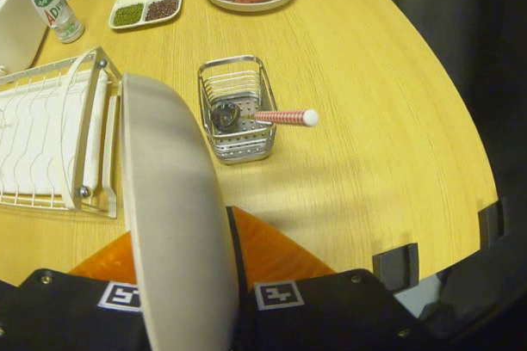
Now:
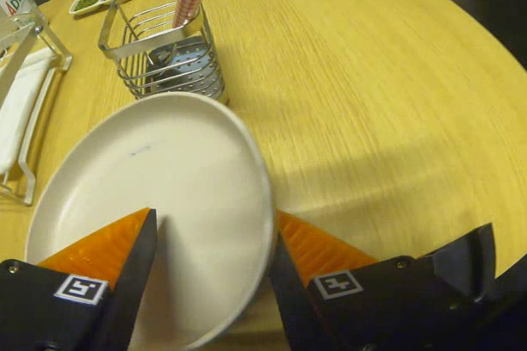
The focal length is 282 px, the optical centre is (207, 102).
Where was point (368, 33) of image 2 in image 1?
[372, 99]
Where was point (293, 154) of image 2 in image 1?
[311, 189]
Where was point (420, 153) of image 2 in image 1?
[386, 195]
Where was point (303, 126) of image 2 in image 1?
[319, 171]
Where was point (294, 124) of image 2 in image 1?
[313, 169]
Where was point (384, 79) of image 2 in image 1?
[374, 141]
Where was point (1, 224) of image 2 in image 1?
[85, 233]
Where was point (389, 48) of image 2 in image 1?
[384, 114]
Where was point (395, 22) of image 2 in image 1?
[393, 89]
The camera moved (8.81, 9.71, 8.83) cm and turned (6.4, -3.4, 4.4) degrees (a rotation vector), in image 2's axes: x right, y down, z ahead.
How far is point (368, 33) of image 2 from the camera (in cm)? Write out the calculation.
Match in image 1: (372, 99)
Lens distortion: too large to triangulate
Depth by eye ≈ 25.3 cm
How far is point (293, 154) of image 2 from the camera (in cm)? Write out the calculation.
Match in image 1: (311, 189)
Lens distortion: too large to triangulate
Depth by eye ≈ 18.9 cm
